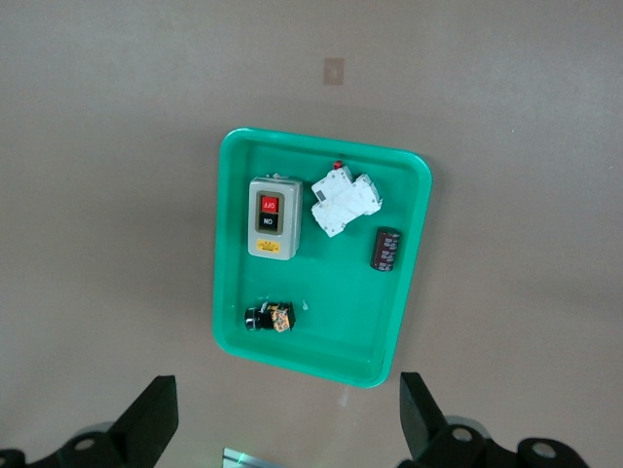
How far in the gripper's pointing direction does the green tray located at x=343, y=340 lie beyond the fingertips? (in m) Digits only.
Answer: 0.377
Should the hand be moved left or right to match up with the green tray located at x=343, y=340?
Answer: right
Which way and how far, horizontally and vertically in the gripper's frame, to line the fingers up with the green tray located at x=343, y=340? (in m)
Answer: right: 0.051 / down: 0.120
